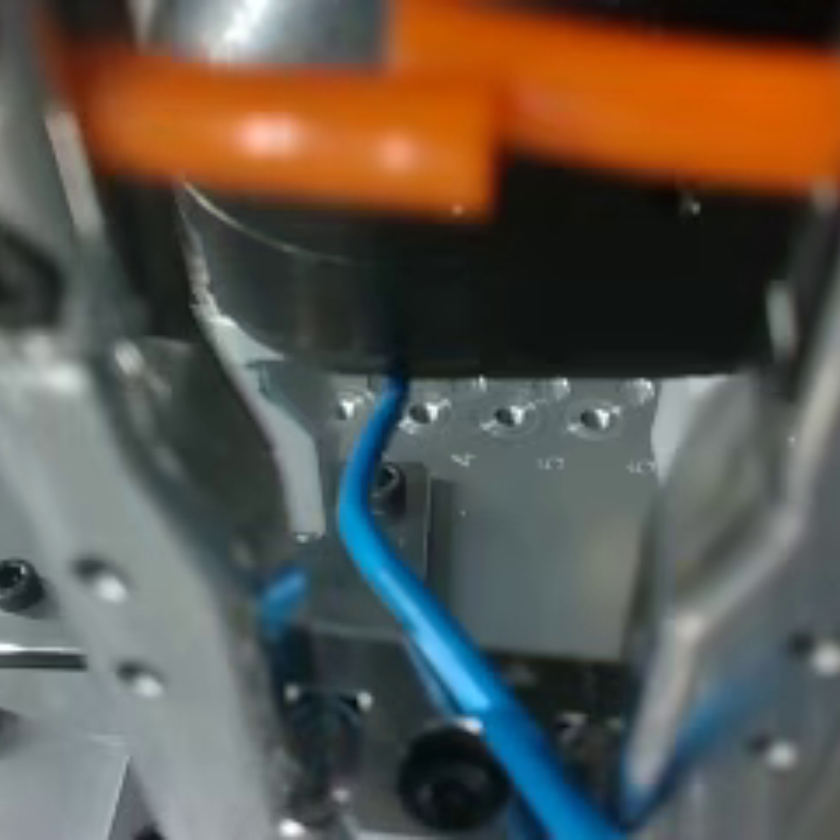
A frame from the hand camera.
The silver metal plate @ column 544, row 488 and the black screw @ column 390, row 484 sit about 34 mm from each other.
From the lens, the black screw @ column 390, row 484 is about 225 mm away.
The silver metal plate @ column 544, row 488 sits 233 mm from the camera.
